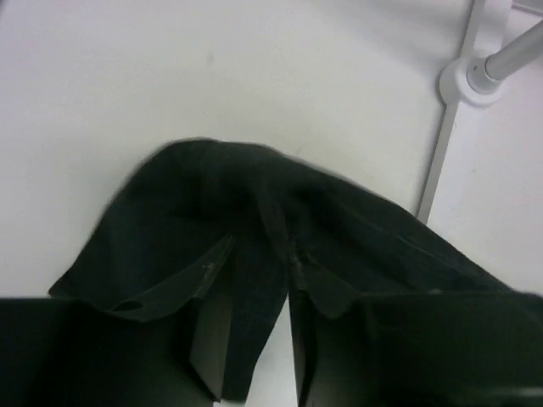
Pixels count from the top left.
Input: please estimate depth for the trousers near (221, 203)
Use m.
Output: 0.307 m.
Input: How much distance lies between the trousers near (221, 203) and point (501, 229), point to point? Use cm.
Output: 29.3 cm.
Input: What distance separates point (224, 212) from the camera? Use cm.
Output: 30.8 cm.
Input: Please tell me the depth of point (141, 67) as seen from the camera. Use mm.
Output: 356 mm.
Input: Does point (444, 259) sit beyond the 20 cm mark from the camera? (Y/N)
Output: Y.
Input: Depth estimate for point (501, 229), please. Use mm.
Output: 342 mm.
